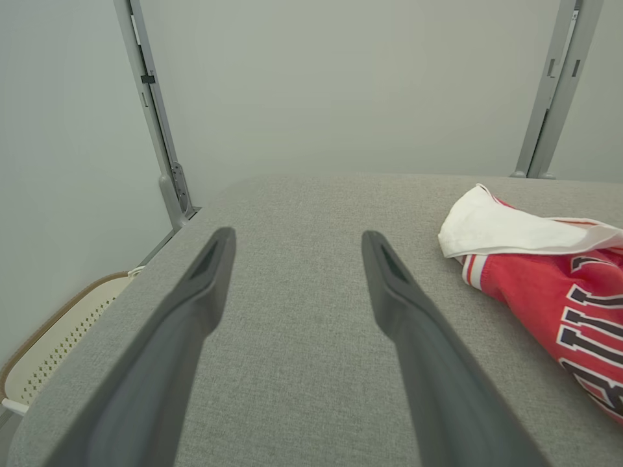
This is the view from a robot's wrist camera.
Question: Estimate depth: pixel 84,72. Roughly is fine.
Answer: 22 in

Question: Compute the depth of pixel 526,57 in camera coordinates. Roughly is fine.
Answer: 28 in

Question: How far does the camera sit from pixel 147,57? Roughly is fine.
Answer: 32 in

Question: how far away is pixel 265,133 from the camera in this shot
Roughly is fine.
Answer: 35 in

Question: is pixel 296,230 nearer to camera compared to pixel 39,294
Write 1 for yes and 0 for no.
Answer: 1

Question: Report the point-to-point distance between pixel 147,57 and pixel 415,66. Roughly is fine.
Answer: 27 in

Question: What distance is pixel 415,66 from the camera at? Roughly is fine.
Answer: 29 in

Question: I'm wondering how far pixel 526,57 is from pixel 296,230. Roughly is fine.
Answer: 28 in

